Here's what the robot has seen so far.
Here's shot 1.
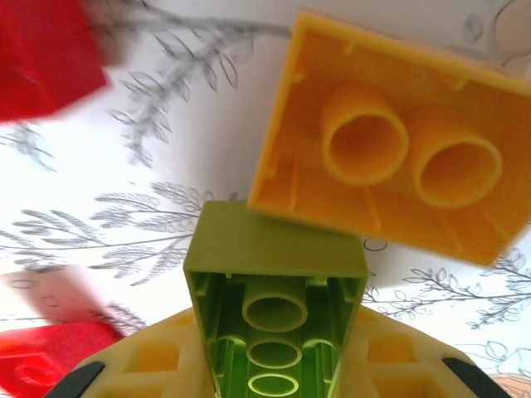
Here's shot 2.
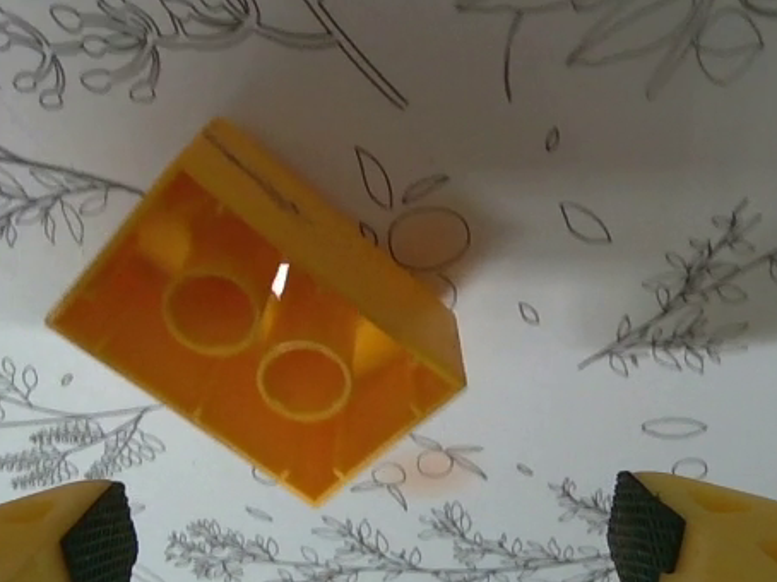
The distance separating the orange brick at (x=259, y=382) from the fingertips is 24 mm.
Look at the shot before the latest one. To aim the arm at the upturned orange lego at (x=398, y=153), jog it 21 mm to the right and 55 mm up.
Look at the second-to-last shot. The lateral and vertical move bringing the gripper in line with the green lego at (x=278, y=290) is 1 mm to the right and 29 mm up.
